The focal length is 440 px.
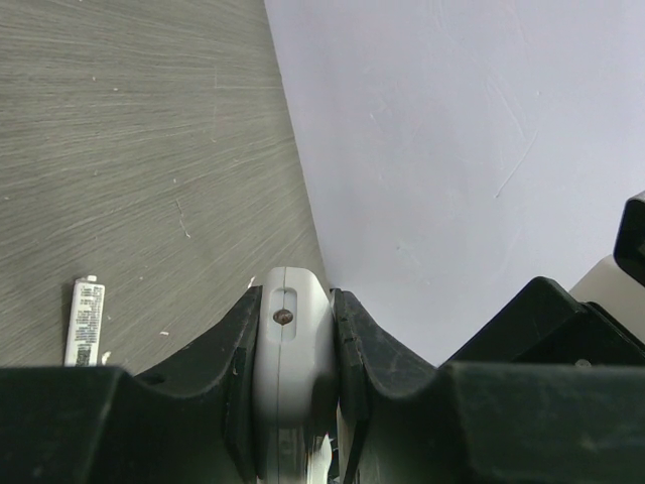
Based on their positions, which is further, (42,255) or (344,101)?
(344,101)

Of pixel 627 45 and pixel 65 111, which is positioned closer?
pixel 65 111

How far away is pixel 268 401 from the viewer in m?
0.095

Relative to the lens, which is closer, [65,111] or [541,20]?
[65,111]

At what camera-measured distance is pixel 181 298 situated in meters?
0.379

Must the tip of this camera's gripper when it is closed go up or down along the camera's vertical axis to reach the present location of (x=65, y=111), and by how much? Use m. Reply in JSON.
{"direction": "up", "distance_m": 0.107}

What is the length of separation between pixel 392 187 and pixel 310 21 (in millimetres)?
297

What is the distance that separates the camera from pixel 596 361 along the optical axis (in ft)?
0.556

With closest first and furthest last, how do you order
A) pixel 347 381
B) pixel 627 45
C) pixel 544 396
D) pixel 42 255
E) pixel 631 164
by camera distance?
pixel 544 396 < pixel 347 381 < pixel 42 255 < pixel 627 45 < pixel 631 164

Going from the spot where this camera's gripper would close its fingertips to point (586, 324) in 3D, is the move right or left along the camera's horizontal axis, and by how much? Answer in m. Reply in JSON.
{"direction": "right", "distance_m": 0.113}

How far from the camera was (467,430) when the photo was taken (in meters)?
0.034

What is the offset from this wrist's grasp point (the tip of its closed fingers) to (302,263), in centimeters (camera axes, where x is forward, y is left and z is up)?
(54.0, 2.3, -1.5)

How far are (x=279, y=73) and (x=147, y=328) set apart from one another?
0.514 meters

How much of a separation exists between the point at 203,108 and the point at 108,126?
0.152 meters

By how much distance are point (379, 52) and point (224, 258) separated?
0.435m

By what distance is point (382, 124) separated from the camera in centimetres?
72.0

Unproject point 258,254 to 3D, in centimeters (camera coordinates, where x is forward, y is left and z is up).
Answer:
(53.9, 8.0, -1.6)

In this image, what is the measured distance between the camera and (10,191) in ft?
0.788

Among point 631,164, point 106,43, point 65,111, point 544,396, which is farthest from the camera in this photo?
point 631,164

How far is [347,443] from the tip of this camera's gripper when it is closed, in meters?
0.064

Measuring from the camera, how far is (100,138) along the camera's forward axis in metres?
0.313

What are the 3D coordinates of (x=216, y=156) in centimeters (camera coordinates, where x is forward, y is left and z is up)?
(47.3, 11.7, 9.3)

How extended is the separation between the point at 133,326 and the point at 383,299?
55.8 cm

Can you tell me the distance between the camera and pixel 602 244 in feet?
2.346

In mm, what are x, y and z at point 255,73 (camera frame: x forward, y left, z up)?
(609, 95, 238)

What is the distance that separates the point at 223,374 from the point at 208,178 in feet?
1.304

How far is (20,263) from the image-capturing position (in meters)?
0.240
